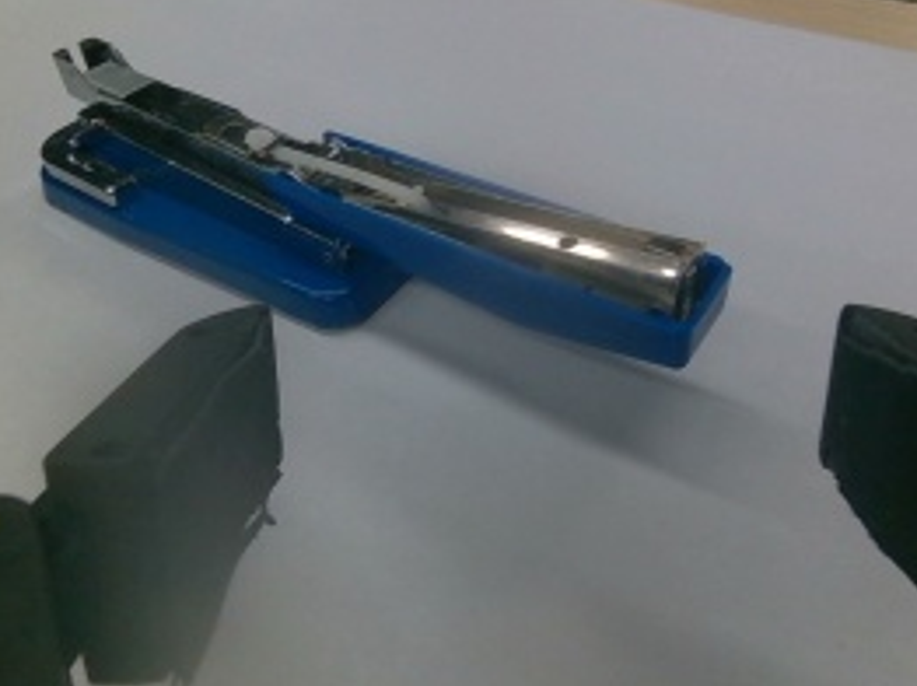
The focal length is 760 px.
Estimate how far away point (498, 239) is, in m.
0.16
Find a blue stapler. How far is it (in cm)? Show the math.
Pixel: (309, 222)
Edges: (339, 326), (397, 154)
Span in the image = sqrt((397 - 339)^2 + (326 - 154)^2) = 182 px
Physical span: about 4.6 cm
Distance from the camera = focal length * physical span / span in the image = 760 * 4.6 / 182 = 19.2 cm
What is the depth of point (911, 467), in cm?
8.3
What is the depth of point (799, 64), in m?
0.28
